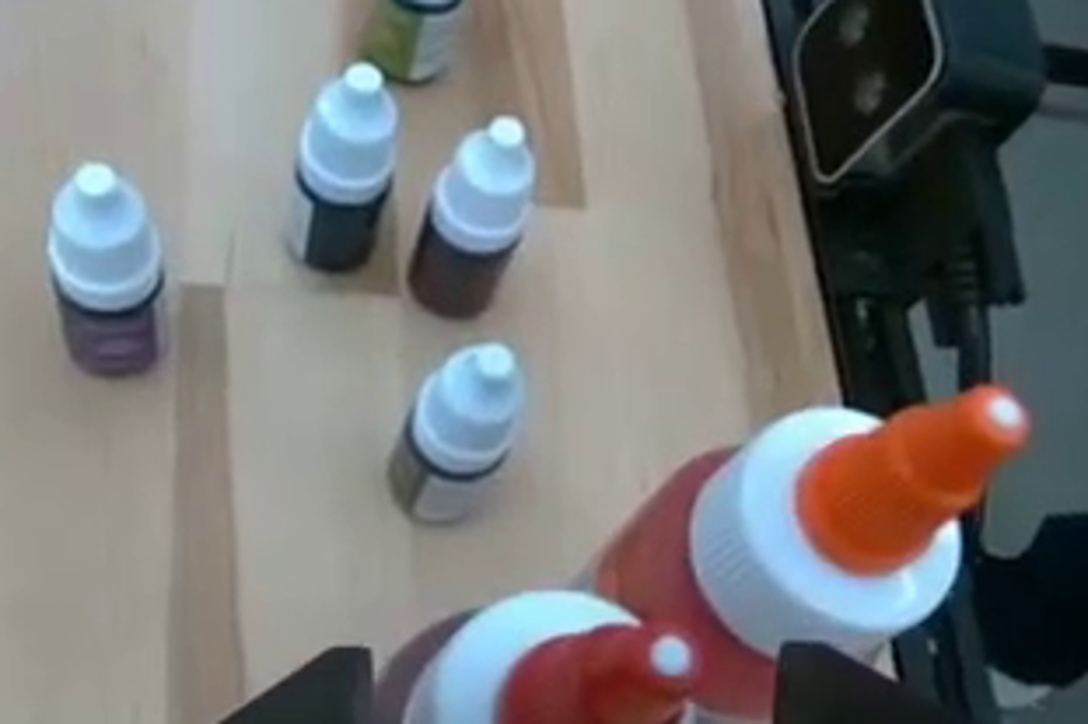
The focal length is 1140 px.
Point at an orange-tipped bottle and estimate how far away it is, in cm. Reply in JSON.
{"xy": [788, 543], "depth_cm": 12.2}
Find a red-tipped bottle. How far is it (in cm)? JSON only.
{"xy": [530, 715], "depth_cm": 9.8}
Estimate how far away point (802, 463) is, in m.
0.126
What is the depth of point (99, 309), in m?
0.192
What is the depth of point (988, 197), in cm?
22.7
